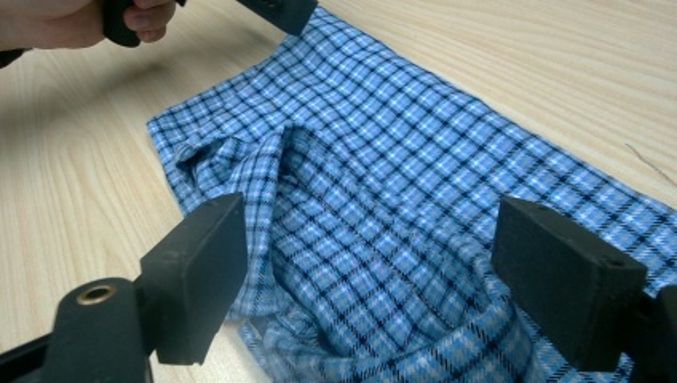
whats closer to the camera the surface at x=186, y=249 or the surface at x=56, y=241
surface at x=186, y=249
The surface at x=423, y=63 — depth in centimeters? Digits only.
22.9
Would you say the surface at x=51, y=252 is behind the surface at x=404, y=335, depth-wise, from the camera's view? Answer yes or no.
Yes
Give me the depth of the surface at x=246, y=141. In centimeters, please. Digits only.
18.5
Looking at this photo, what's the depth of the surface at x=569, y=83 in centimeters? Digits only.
20.1
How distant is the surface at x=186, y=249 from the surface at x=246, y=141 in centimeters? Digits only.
12.8
